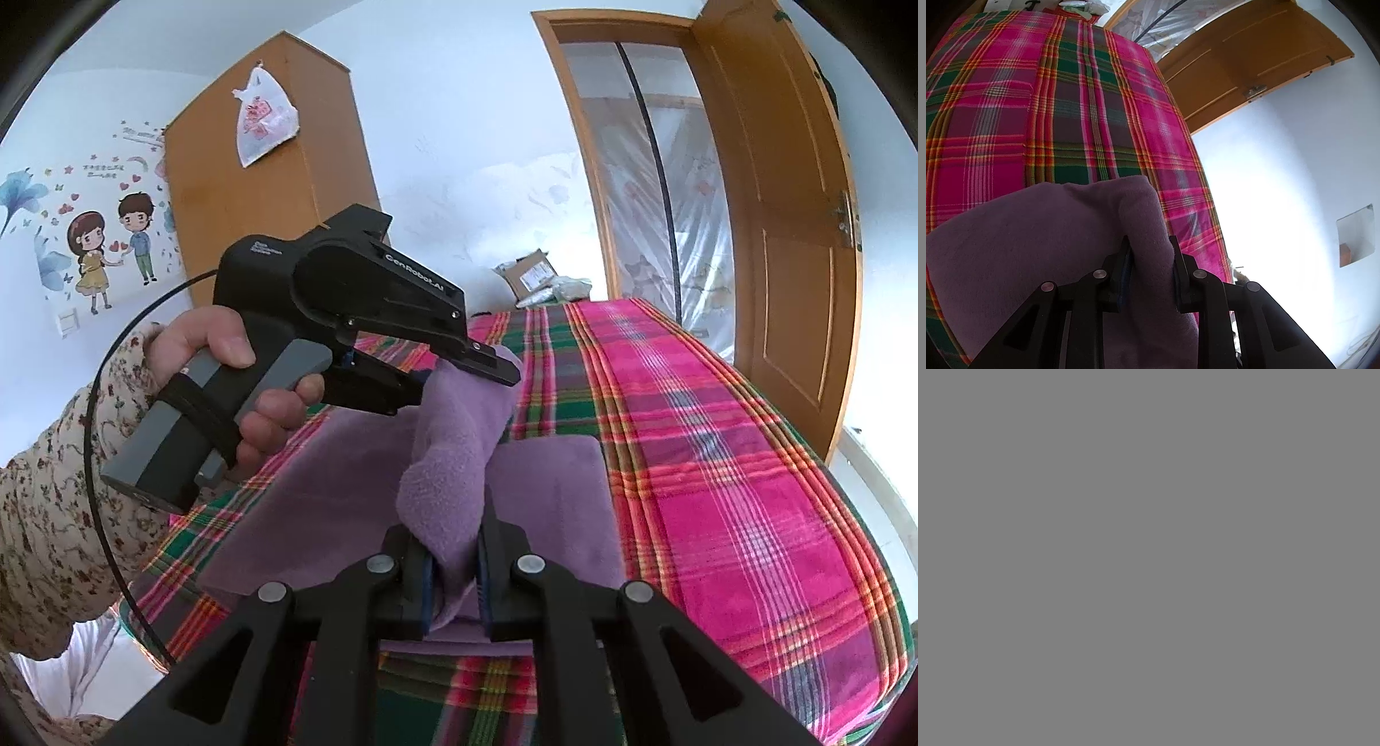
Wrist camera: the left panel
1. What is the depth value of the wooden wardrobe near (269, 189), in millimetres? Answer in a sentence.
The estimated depth of the wooden wardrobe near (269, 189) from the camera is 963 millimetres.
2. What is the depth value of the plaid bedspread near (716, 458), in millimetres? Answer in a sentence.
The estimated depth of the plaid bedspread near (716, 458) from the camera is 201 millimetres.
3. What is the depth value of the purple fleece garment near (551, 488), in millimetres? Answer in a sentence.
The estimated depth of the purple fleece garment near (551, 488) from the camera is 205 millimetres.
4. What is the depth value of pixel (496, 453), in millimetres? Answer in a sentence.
The estimated depth of pixel (496, 453) from the camera is 247 millimetres.
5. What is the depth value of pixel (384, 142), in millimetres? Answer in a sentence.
The estimated depth of pixel (384, 142) from the camera is 1310 millimetres.
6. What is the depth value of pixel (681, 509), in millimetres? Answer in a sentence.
The estimated depth of pixel (681, 509) from the camera is 175 millimetres.
